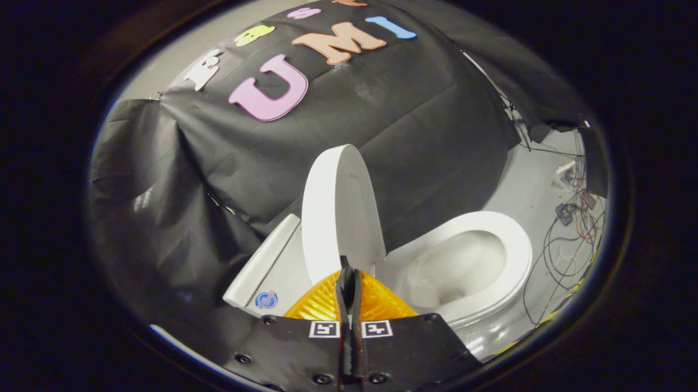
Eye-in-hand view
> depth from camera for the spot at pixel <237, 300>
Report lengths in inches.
around 8 in
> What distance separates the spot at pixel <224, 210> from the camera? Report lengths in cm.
around 55 cm
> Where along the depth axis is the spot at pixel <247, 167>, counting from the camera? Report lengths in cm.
around 59 cm
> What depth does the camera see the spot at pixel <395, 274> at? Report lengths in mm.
around 398 mm
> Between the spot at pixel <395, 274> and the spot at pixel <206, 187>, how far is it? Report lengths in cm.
around 77 cm
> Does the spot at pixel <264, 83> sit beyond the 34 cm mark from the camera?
yes
